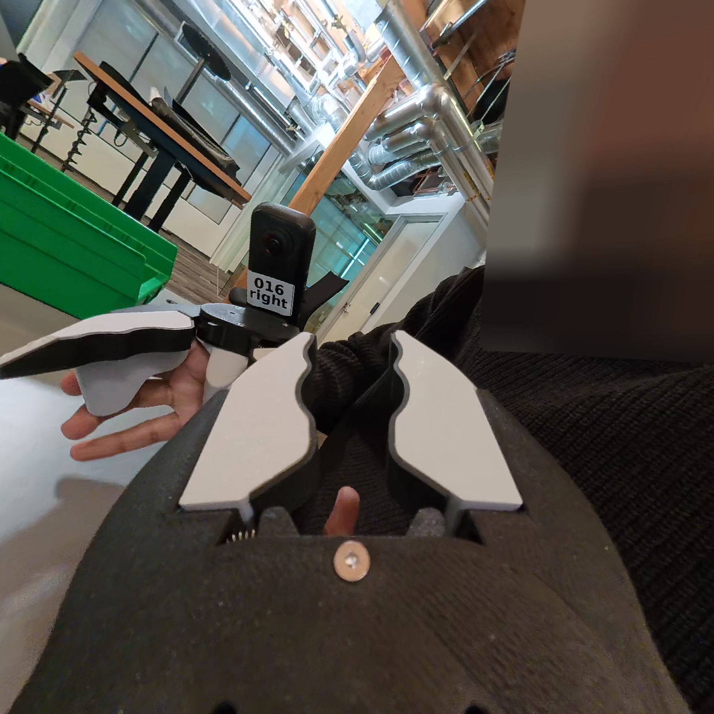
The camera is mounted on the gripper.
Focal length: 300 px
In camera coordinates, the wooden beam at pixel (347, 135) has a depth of 265 cm.
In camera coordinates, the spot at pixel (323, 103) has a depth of 343 cm.
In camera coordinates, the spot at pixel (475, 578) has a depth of 5 cm.
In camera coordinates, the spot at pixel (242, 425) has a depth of 8 cm.
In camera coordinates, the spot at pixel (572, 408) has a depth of 20 cm.
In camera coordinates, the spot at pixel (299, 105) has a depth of 426 cm.
